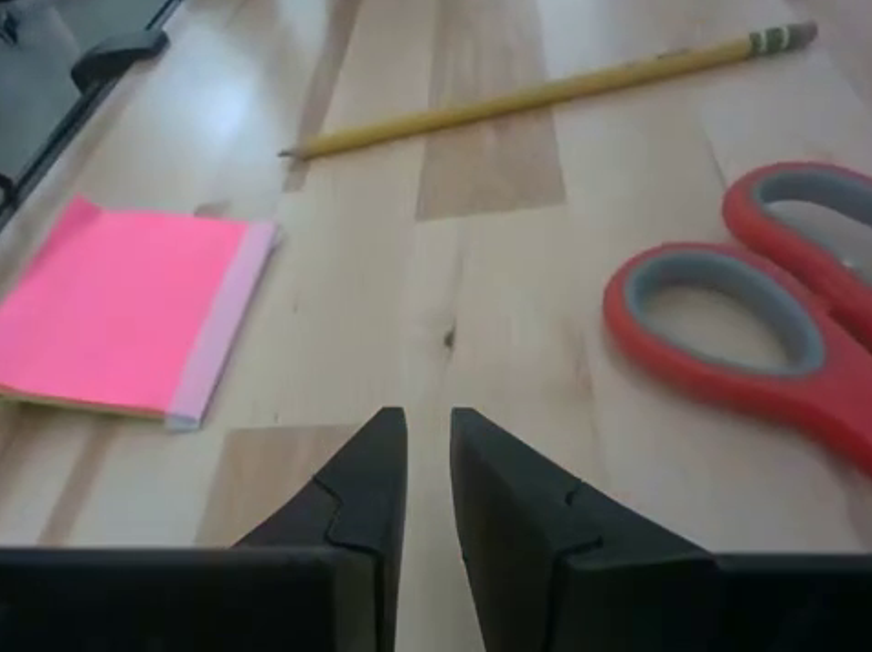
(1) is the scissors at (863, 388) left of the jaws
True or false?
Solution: False
